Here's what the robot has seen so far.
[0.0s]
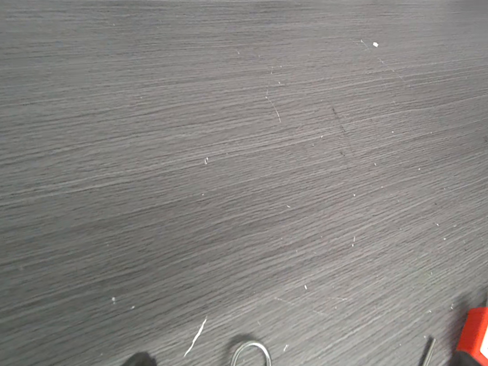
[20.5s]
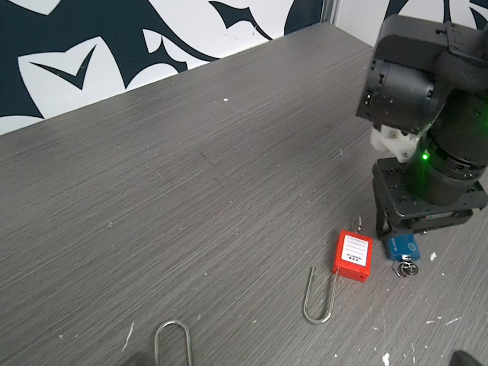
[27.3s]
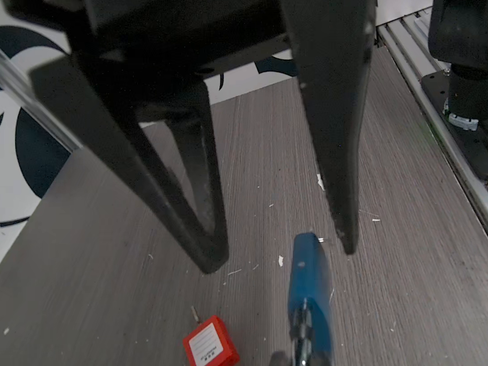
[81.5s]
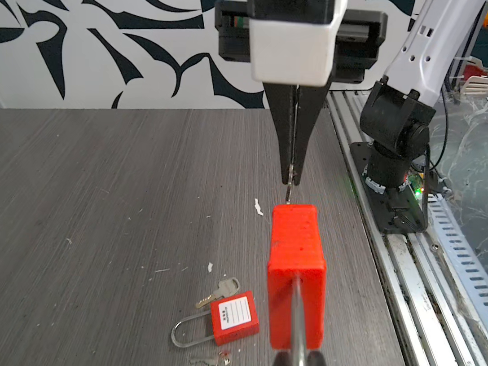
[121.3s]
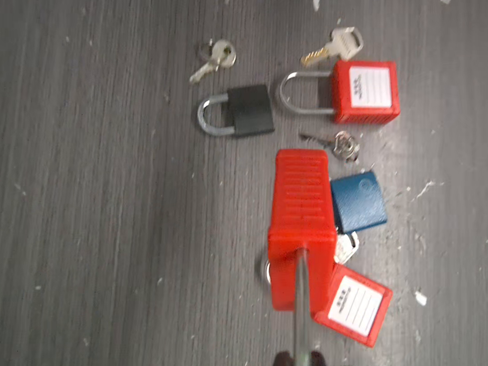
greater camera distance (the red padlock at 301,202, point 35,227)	point 35,227
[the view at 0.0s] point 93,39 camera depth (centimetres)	29.8
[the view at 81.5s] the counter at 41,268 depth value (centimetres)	40.9
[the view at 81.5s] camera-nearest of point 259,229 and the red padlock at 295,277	red padlock at 295,277
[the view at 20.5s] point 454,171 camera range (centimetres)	22.3
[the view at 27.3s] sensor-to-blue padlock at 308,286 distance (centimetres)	10.5
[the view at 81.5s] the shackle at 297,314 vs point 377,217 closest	shackle at 297,314
